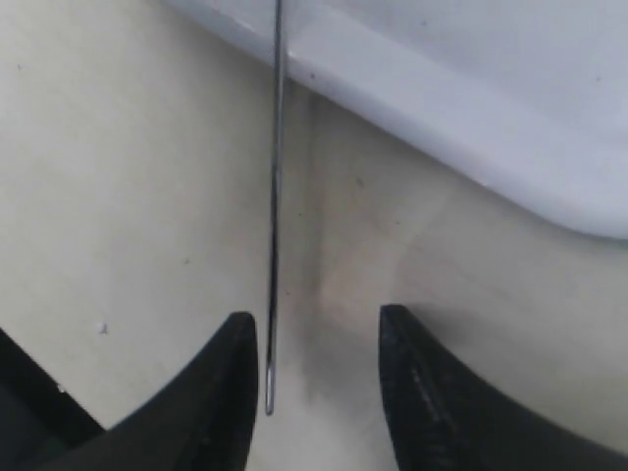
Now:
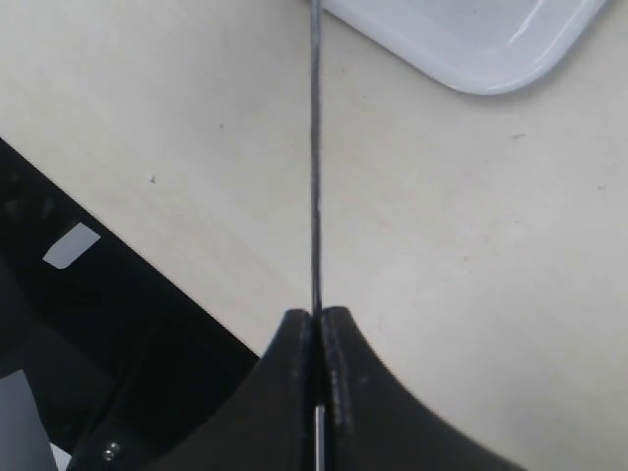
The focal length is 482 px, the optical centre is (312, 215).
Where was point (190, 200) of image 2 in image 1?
[154, 361]
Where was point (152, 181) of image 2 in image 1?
[103, 331]
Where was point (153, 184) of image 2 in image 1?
[105, 335]
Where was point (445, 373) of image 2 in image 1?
out of view
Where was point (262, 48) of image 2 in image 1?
[233, 150]
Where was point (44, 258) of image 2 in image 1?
hidden
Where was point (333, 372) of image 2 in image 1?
on the gripper
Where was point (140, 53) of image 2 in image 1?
[75, 160]
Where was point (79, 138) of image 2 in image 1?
[17, 271]
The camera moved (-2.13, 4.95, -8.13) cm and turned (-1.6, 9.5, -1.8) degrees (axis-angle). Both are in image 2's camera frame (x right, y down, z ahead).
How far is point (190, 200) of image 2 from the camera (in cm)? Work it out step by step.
In image 1: (154, 361)
Lens distortion: small
Corrected for the turn = (154, 361) rotated by (1.6, -9.5, 1.8) degrees = (57, 350)
Parallax in y = 350 - 200 = 150 px
Pixels from centre = 350 - 215 = 135 px
Depth = (focal length * move down - pixels from centre * move ahead) / parallax = (482 * 4.95 - 135 * (-8.13)) / 150 = (2385.9 - (-1097.55)) / 150 = 3483.45 / 150 = 23.2 cm
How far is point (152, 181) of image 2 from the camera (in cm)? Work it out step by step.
In image 1: (103, 331)
Lens distortion: small
Corrected for the turn = (103, 331) rotated by (1.6, -9.5, 1.8) degrees = (-2, 318)
Parallax in x = -2 - 152 = -154 px
Pixels from centre = -2 - 312 = -314 px
Depth = (focal length * move right - pixels from centre * move ahead) / parallax = (482 * (-2.13) - (-314) * (-8.13)) / (-154) = (-1026.66 - 2552.82) / (-154) = -3579.48 / (-154) = 23.2 cm
